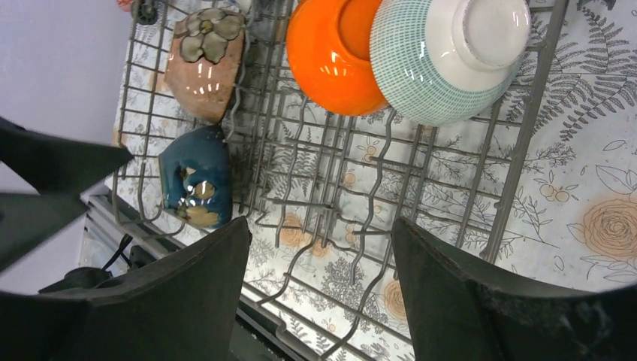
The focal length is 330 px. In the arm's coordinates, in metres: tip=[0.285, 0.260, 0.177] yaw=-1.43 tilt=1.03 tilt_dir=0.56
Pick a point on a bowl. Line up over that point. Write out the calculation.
Bowl: at (330, 22)
Where the gripper would land: (429, 207)
Gap right in the image: about -0.039 m
Gap up in the image: about 0.137 m
Image right, in the arm's axes = (cos(yaw), sin(yaw)) = (cos(-1.43), sin(-1.43)) = (0.140, -0.990)
Image up, in the arm's axes = (-sin(yaw), cos(yaw)) = (0.990, 0.140)
Move = gap right * image right + gap up * image up = -0.039 * (0.140, -0.990) + 0.137 * (0.990, 0.140) = (0.130, 0.058) m
Goal = tip + move = (0.285, 0.260) + (0.130, 0.058) = (0.415, 0.318) m
Length of the move = sqrt(0.130^2 + 0.058^2) = 0.142 m
Lined up already (within 0.02 m)? 0.142 >= 0.02, so no
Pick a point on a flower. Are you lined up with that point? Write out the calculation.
Flower: at (611, 217)
Where the gripper would land: (429, 207)
Gap right in the image: about 0.126 m
Gap up in the image: about -0.004 m
Image right, in the arm's axes = (cos(yaw), sin(yaw)) = (cos(-1.43), sin(-1.43)) = (0.140, -0.990)
Image up, in the arm's axes = (-sin(yaw), cos(yaw)) = (0.990, 0.140)
Move = gap right * image right + gap up * image up = 0.126 * (0.140, -0.990) + (-0.004) * (0.990, 0.140) = (0.014, -0.125) m
Goal = tip + move = (0.285, 0.260) + (0.014, -0.125) = (0.299, 0.135) m
Length of the move = sqrt(0.014^2 + (-0.125)^2) = 0.126 m
Lined up (within 0.02 m)? 0.126 >= 0.02, so no
